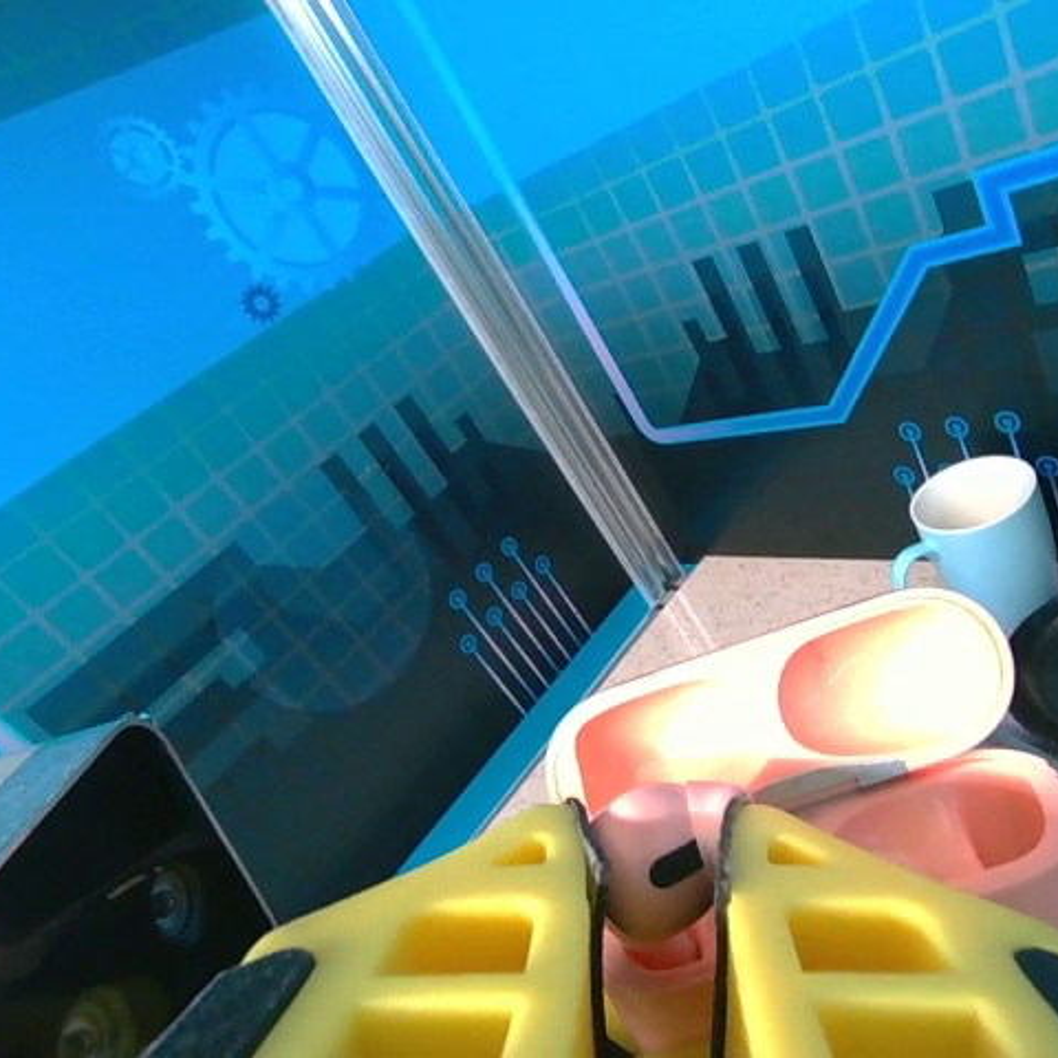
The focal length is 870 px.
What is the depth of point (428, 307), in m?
0.771
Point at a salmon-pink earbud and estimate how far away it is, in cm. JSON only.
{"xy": [660, 832], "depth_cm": 8.7}
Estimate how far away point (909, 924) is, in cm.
6.8
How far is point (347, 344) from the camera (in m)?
0.719
